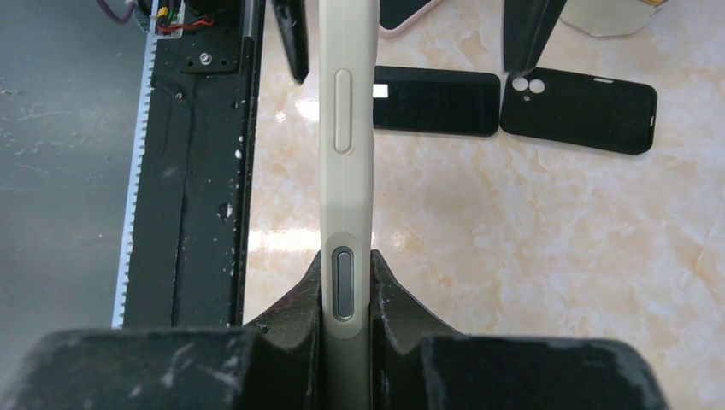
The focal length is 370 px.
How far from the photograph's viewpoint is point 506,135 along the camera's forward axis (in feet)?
1.292

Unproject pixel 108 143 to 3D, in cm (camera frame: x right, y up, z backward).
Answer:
(-29.5, 7.4, -42.4)

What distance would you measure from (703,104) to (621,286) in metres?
0.213

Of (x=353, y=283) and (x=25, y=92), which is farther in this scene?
(x=25, y=92)

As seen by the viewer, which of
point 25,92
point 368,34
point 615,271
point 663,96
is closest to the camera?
point 368,34

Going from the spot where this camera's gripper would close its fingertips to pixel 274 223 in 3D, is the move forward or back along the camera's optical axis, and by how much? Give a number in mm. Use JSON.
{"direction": "forward", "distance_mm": 250}

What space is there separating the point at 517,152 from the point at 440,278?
156 mm

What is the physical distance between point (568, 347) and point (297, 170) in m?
0.387

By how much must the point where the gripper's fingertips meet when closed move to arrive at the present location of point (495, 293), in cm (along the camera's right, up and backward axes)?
(13.6, -6.5, -21.9)

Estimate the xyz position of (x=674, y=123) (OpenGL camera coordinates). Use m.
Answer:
(0.327, 0.088, -0.382)

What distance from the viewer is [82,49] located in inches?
17.65

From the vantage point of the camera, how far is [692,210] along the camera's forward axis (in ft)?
1.202

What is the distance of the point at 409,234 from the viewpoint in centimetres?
38.5

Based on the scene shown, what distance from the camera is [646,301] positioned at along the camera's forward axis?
35.6cm

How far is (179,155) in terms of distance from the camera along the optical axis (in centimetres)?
41.3

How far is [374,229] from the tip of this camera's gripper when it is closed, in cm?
24.0

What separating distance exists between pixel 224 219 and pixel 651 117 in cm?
46.3

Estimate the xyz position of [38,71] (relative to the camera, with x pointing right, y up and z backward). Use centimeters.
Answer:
(-39.7, 16.7, -44.7)

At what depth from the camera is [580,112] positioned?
0.387 m

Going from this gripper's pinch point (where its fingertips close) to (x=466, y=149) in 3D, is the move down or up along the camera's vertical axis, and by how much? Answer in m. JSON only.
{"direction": "up", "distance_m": 0.082}

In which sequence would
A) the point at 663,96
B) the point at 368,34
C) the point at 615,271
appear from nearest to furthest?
the point at 368,34, the point at 615,271, the point at 663,96

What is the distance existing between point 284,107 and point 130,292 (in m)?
0.261

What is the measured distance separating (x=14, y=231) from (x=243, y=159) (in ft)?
0.896

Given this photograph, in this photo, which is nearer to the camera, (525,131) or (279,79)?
(525,131)

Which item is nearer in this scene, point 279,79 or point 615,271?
point 615,271

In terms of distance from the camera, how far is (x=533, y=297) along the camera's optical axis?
0.364 m

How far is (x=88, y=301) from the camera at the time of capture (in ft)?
1.293
